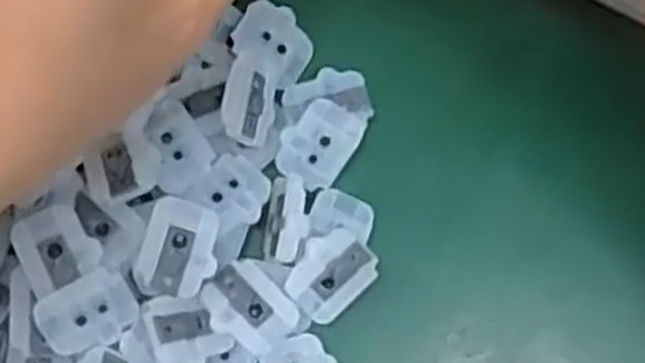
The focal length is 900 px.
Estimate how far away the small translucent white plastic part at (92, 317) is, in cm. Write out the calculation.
Edges: (43, 339), (131, 291)
True size ≈ 2.2 cm
Size in the image = sqrt((131 - 43)^2 + (339 - 291)^2) = 100 px
Depth = focal length * true size / size in the image = 900 * 2.2 / 100 = 19.8 cm
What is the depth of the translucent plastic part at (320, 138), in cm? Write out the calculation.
Edges: (354, 112), (307, 189)
True size ≈ 2.2 cm
Size in the image = sqrt((354 - 307)^2 + (189 - 112)^2) = 90 px
Depth = focal length * true size / size in the image = 900 * 2.2 / 90 = 22.0 cm
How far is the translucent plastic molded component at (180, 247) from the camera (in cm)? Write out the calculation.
Edges: (175, 197), (175, 297)
True size ≈ 2.3 cm
Size in the image = 297 - 197 = 100 px
Depth = focal length * true size / size in the image = 900 * 2.3 / 100 = 20.7 cm
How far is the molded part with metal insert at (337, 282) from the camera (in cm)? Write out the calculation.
Edges: (298, 308), (364, 243)
True size ≈ 2.2 cm
Size in the image = sqrt((364 - 298)^2 + (308 - 243)^2) = 93 px
Depth = focal length * true size / size in the image = 900 * 2.2 / 93 = 21.3 cm
